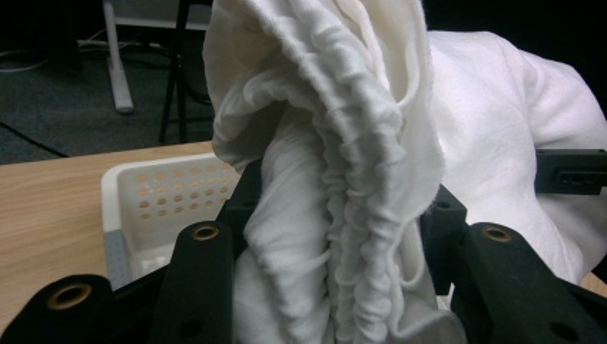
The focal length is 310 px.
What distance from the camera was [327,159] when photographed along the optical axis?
7.3cm

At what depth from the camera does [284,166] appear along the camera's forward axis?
0.259ft

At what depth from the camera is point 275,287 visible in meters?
0.068

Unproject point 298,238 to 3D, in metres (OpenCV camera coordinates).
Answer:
(-0.001, 0.015, 0.072)

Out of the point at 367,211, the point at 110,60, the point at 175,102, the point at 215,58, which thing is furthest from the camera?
the point at 110,60

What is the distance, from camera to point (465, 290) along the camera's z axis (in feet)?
0.225

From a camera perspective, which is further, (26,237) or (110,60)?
(110,60)

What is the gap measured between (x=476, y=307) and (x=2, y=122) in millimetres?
1546

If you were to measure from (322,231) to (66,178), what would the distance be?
1.171 ft

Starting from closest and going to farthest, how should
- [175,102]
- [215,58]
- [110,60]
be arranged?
[215,58] → [175,102] → [110,60]

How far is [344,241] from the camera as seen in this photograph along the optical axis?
69 millimetres

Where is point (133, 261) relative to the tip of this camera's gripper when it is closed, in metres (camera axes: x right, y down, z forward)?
(-0.151, 0.067, 0.144)

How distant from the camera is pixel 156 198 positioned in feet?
0.922

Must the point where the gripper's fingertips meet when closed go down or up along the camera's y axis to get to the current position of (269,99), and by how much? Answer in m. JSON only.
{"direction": "up", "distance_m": 0.026}

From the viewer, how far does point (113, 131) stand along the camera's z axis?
1.216 metres

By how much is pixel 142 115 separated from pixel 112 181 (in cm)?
125.1

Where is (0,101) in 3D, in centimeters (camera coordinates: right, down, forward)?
(-116.9, -27.5, 119.4)

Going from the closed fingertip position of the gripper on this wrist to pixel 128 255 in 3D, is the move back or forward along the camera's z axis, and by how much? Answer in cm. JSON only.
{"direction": "forward", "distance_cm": 9.0}

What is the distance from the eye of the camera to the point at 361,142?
0.210ft

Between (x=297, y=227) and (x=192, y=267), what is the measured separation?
2.4 centimetres

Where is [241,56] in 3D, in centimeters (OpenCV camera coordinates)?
(-1.8, -3.3, 8.8)

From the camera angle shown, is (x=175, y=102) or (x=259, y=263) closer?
(x=259, y=263)

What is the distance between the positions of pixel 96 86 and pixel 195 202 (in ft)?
4.738

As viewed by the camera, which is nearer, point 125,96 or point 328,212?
point 328,212

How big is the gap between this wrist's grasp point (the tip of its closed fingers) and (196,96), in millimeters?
828

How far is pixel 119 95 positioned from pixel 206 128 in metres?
0.419

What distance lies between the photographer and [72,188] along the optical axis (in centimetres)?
31.7
